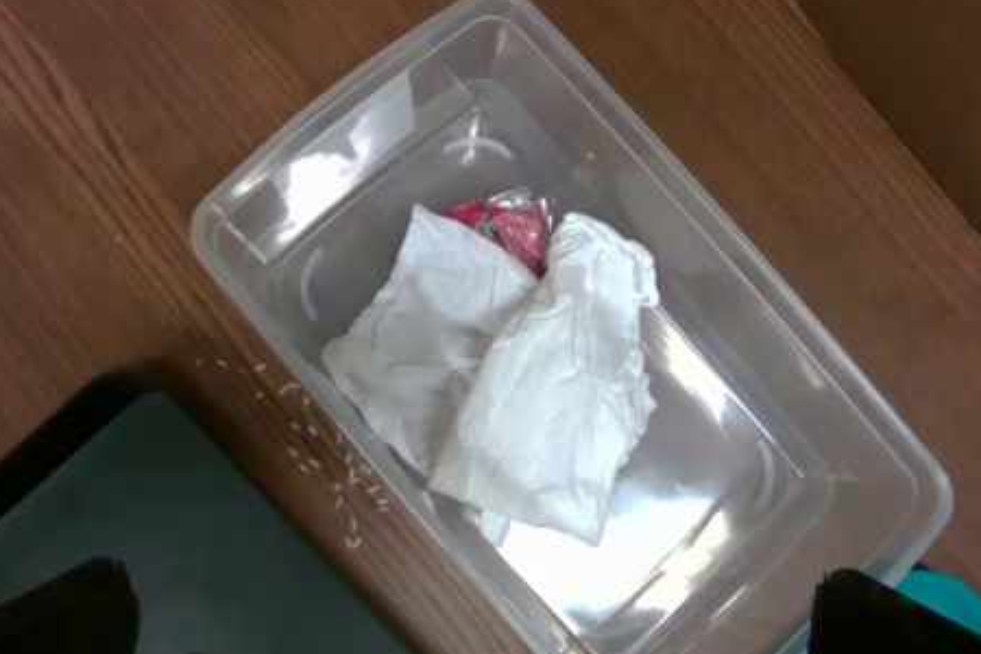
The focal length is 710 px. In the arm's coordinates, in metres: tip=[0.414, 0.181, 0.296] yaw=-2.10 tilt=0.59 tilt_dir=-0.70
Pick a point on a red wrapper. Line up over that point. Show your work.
Red wrapper: at (511, 216)
Spot straight below the gripper: (418, 479)
Offset right in the image ≈ 0.048 m
Offset up in the image ≈ 0.139 m
Image right, in the arm's axes = (cos(yaw), sin(yaw)) = (cos(-2.10), sin(-2.10)) = (-0.505, -0.863)
Image up, in the arm's axes = (-sin(yaw), cos(yaw)) = (0.863, -0.505)
Move = offset right × image right + offset up × image up = 0.048 × (-0.505, -0.863) + 0.139 × (0.863, -0.505) = (0.096, -0.112) m
Target = tip + move = (0.414, 0.181) + (0.096, -0.112) = (0.510, 0.069) m
Length of the move = √(0.096² + (-0.112)²) = 0.148 m
Lined up already (within 0.02 m)? 0.148 ≥ 0.02, so no
